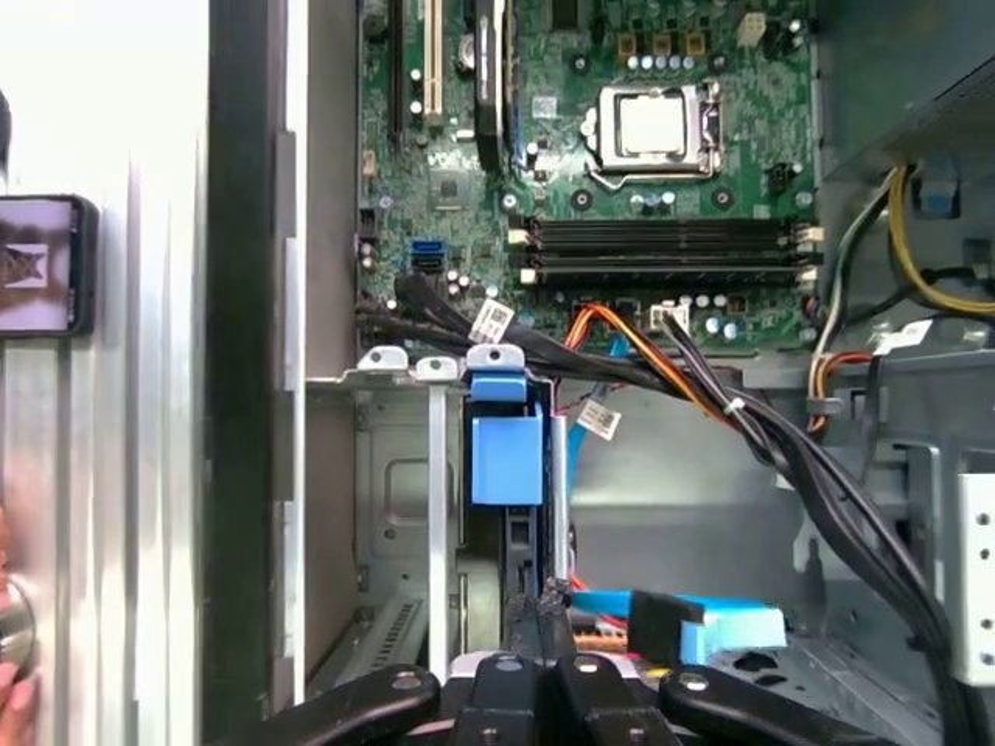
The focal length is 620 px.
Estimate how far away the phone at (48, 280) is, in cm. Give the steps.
Actual span ≈ 7.8 cm
Edge pixels: (48, 196), (48, 336)
Span in pixels = 336 − 196 = 140 px
Distance from the camera = focal length × actual span ÷ span in pixels = 620 × 7.8 ÷ 140 = 34.5 cm
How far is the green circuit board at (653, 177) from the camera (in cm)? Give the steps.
Actual span ≈ 24.2 cm
Edge pixels: (361, 177), (813, 177)
Span in pixels = 813 − 361 = 452 px
Distance from the camera = focal length × actual span ÷ span in pixels = 620 × 24.2 ÷ 452 = 33.2 cm
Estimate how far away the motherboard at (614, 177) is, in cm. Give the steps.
Actual span ≈ 24.3 cm
Edge pixels: (361, 177), (815, 177)
Span in pixels = 815 − 361 = 454 px
Distance from the camera = focal length × actual span ÷ span in pixels = 620 × 24.3 ÷ 454 = 33.2 cm
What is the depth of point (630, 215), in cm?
32.7
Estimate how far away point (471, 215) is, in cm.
32.8
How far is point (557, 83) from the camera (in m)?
0.331
